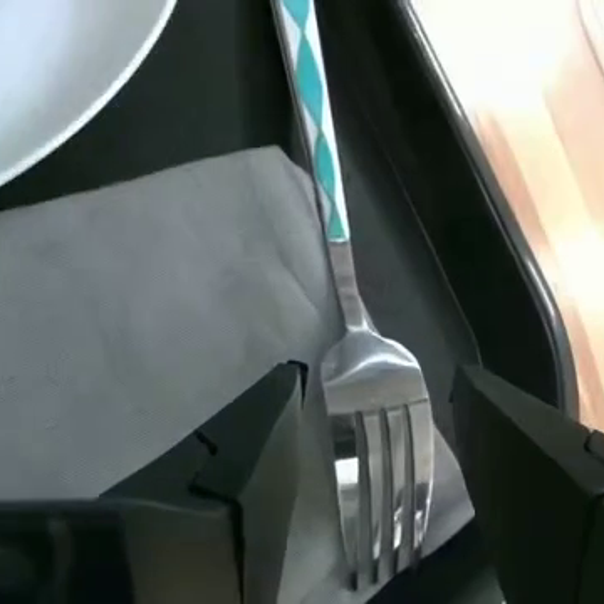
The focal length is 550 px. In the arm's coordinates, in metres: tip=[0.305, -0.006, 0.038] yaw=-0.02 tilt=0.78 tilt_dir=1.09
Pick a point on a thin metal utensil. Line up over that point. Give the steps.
Thin metal utensil: at (371, 374)
Going straight down, the gripper lands at: (332, 408)
Gap right in the picture ≈ 0.009 m
Gap up in the picture ≈ 0.009 m
Picture right, in the arm's axes = (cos(yaw), sin(yaw)) = (cos(-0.02), sin(-0.02)) = (1.000, -0.020)
Picture up, in the arm's axes = (-sin(yaw), cos(yaw)) = (0.020, 1.000)
Move = gap right · picture right + gap up · picture up = 0.009 · (1.000, -0.020) + 0.009 · (0.020, 1.000) = (0.009, 0.009) m
New position = tip + move = (0.305, -0.006) + (0.009, 0.009) = (0.314, 0.003) m
Length of the move = √(0.009² + 0.009²) = 0.013 m
Already lined up (within 0.02 m)? 0.013 < 0.02, so yes
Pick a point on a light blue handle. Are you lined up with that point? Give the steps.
Light blue handle: at (334, 208)
Going straight down, the gripper lands at: (332, 408)
Gap right in the picture ≈ 0.002 m
Gap up in the picture ≈ 0.057 m
Picture right, in the arm's axes = (cos(yaw), sin(yaw)) = (cos(-0.02), sin(-0.02)) = (1.000, -0.020)
Picture up, in the arm's axes = (-sin(yaw), cos(yaw)) = (0.020, 1.000)
Move = gap right · picture right + gap up · picture up = 0.002 · (1.000, -0.020) + 0.057 · (0.020, 1.000) = (0.003, 0.057) m
New position = tip + move = (0.305, -0.006) + (0.003, 0.057) = (0.308, 0.051) m
Length of the move = √(0.003² + 0.057²) = 0.057 m
Lined up (within 0.02 m)? 0.057 ≥ 0.02, so no
